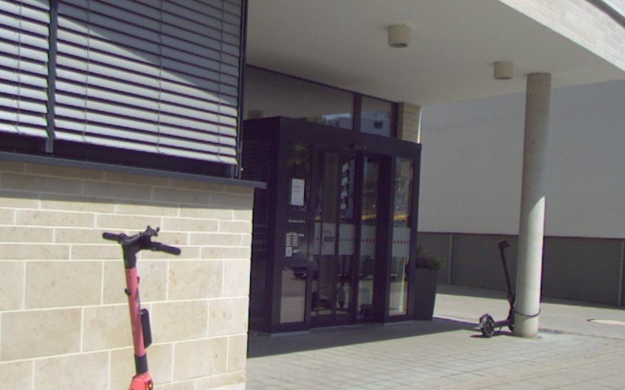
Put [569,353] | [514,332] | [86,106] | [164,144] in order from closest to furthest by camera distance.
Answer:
[86,106], [164,144], [569,353], [514,332]

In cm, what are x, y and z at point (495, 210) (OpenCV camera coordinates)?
(448, 40, 1845)

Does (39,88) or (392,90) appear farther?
(392,90)

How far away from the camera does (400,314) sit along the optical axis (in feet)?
33.4

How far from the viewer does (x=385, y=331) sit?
9.04 meters

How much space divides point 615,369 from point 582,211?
371 inches

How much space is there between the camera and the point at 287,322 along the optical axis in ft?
28.2

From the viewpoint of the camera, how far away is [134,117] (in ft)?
14.9

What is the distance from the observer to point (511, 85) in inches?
428

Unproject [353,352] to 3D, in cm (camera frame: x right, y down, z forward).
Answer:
(41, 156, 742)

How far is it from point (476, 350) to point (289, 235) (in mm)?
2439

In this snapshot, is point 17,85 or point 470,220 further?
point 470,220

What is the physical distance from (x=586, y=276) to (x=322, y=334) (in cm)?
959

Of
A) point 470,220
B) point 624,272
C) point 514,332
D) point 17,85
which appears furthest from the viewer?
point 470,220

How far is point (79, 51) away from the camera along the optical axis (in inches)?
166

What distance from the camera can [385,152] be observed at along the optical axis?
10.1m

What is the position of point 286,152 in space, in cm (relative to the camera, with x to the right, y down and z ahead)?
(-31, -47, 844)

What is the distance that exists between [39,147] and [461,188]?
1639cm

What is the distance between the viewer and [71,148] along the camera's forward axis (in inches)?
166

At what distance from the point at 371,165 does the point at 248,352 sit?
3.95 metres

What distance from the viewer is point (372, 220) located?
1008 centimetres

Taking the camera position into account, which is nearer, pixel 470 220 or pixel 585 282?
pixel 585 282

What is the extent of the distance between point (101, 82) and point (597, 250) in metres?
13.8
